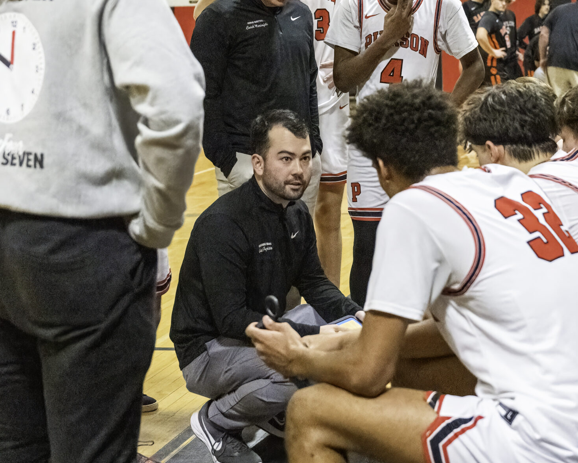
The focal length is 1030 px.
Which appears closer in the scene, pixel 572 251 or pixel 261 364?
pixel 572 251

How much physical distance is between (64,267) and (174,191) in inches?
9.5

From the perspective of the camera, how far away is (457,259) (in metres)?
2.01

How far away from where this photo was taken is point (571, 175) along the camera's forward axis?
257 cm

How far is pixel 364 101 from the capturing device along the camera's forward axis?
2300mm

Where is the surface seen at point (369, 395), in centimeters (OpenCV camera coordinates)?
(17, 34, 212)

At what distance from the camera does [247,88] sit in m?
3.78

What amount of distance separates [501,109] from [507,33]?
10.9 meters

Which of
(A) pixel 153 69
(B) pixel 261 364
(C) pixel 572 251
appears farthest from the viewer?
(B) pixel 261 364

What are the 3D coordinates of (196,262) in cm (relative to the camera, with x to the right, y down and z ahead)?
(-31, 10, 340)

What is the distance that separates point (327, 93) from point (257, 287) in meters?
1.49

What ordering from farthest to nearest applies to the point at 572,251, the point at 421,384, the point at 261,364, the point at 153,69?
the point at 261,364 > the point at 421,384 > the point at 572,251 > the point at 153,69

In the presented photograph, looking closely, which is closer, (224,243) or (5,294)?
(5,294)

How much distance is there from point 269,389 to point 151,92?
1614mm

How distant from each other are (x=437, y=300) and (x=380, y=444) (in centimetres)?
32

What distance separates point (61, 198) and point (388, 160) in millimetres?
758

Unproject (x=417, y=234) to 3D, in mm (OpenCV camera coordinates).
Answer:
(250, 6, 1997)

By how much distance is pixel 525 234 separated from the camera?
2052 millimetres

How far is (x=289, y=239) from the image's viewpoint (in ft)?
11.4

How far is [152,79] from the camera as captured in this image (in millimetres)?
1766

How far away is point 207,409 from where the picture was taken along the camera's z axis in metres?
3.38

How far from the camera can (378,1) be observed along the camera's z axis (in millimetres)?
4271

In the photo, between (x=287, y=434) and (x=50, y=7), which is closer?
(x=50, y=7)
